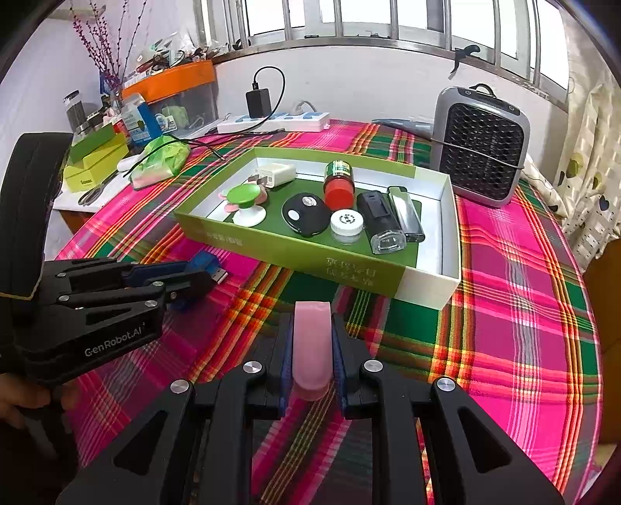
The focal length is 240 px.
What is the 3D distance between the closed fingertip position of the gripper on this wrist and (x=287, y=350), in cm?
4.1

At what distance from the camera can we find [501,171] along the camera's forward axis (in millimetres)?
185

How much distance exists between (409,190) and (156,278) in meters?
0.25

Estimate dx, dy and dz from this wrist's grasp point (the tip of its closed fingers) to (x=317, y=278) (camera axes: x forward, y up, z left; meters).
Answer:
(0.047, 0.024, -0.005)

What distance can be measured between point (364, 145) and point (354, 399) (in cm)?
37.8

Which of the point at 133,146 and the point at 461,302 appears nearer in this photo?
the point at 461,302

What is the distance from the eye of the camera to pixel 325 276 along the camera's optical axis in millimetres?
171

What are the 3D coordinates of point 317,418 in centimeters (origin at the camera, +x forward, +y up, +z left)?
(11.1, -8.6, -0.5)

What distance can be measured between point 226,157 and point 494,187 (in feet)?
1.29

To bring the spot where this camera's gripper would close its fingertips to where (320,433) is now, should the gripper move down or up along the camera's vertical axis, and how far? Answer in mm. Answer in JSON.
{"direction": "down", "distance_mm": 56}

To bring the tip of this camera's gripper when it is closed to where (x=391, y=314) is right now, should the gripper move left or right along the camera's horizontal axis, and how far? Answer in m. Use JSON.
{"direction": "right", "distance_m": 0.054}

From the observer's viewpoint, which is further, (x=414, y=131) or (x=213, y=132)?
(x=213, y=132)

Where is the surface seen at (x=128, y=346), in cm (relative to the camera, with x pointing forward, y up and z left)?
(8.1, -4.0, 8.3)

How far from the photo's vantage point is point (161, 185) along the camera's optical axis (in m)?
0.32

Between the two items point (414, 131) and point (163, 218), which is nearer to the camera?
point (163, 218)

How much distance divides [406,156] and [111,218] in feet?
1.56

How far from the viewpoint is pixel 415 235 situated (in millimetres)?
186

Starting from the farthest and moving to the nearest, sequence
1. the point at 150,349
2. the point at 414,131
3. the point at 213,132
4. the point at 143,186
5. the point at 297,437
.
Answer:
the point at 213,132 > the point at 414,131 > the point at 143,186 > the point at 150,349 > the point at 297,437

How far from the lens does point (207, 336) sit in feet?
0.49

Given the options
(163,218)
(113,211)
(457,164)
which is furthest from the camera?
(113,211)

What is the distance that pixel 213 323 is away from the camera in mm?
155

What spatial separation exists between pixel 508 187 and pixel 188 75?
28.13 inches

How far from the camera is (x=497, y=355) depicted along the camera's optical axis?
0.12 m

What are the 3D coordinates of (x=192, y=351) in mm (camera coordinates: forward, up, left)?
(140, -62, 79)

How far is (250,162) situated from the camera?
0.927 ft

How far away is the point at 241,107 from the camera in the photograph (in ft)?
1.99

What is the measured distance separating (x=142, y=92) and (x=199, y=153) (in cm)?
35.3
